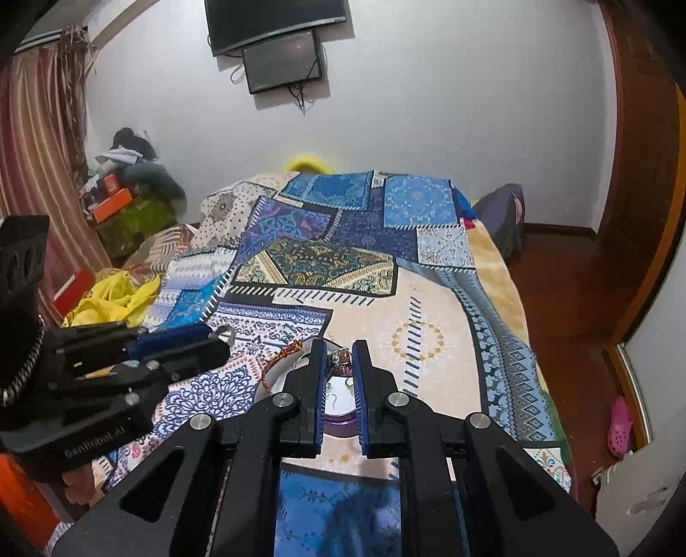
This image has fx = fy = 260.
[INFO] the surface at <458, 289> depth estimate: 0.415 metres
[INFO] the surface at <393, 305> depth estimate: 0.312 metres
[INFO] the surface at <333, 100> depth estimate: 1.131 metres
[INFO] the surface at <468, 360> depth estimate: 0.223 metres
